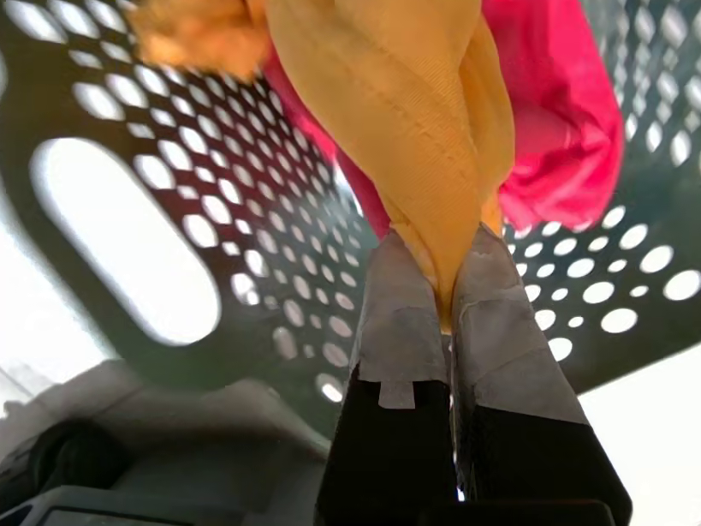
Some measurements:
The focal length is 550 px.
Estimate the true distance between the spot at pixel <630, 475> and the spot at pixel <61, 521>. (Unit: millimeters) ~666 millimeters.
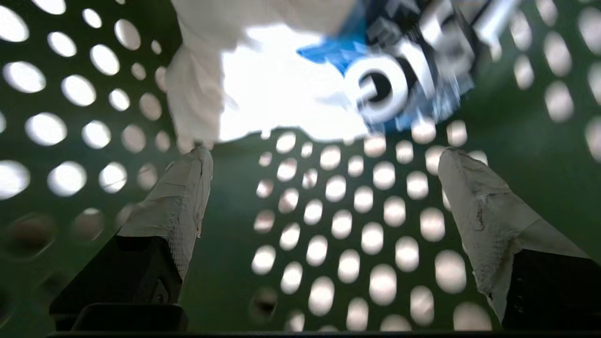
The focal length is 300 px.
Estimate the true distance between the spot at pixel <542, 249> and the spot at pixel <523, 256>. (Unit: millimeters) ~5 millimeters.
